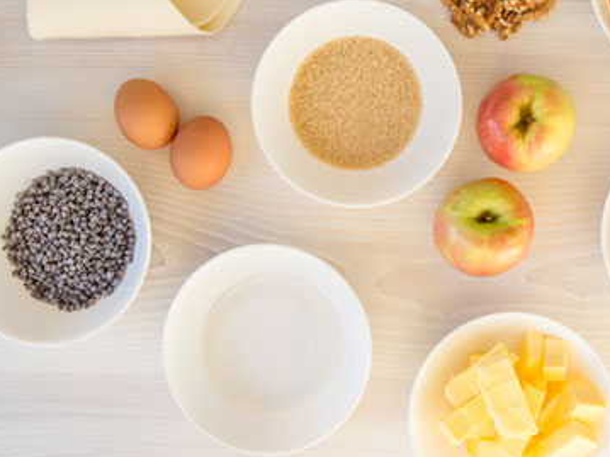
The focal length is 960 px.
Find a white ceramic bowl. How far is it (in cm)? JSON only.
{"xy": [429, 123], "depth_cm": 73.5}
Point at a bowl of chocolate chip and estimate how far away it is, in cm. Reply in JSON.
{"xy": [48, 240], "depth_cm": 72.1}
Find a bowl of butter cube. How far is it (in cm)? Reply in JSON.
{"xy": [513, 417], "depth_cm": 67.1}
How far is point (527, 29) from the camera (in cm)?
75.0
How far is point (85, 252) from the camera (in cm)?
71.6
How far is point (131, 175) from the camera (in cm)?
74.6
